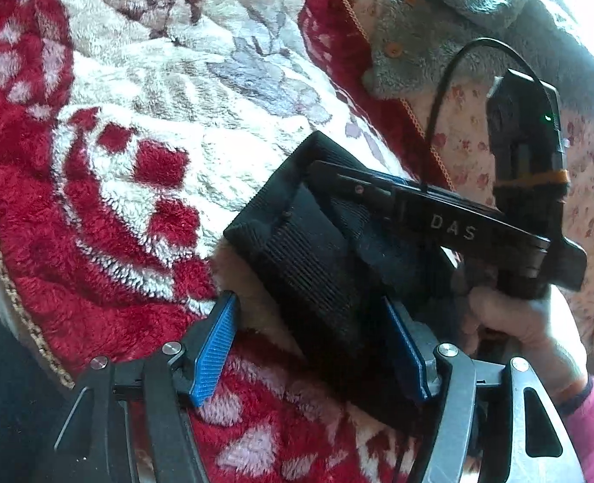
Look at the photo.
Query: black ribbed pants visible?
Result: Yes.
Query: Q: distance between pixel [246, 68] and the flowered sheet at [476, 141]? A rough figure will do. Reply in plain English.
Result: Around 40 cm, point to point.
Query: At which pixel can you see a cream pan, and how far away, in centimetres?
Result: I don't see a cream pan.
